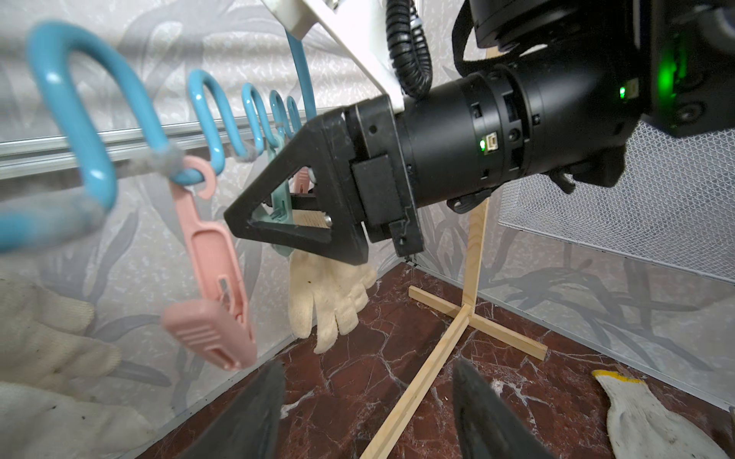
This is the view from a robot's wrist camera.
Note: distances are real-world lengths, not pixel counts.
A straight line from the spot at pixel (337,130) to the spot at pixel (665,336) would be 661 mm long.
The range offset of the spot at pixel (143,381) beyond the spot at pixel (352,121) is 280 mm.
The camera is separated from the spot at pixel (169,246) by 369 mm.
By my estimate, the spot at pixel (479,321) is 507 mm from the camera.
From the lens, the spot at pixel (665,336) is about 441 mm away.
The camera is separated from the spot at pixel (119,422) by 373 mm.
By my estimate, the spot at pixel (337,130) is 102 mm from the camera.
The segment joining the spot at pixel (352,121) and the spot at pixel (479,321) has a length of 509 mm.
